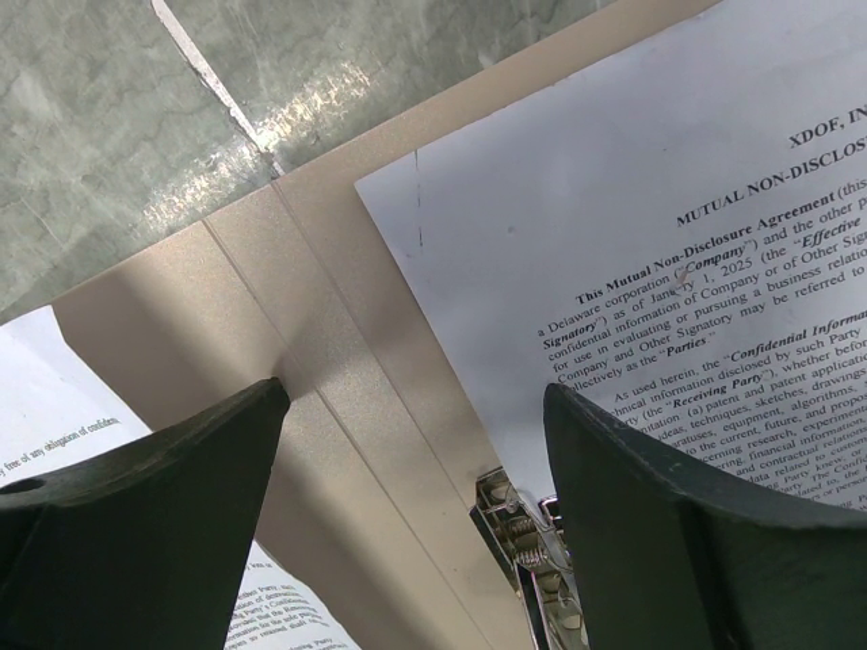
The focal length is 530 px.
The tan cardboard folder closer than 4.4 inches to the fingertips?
Yes.
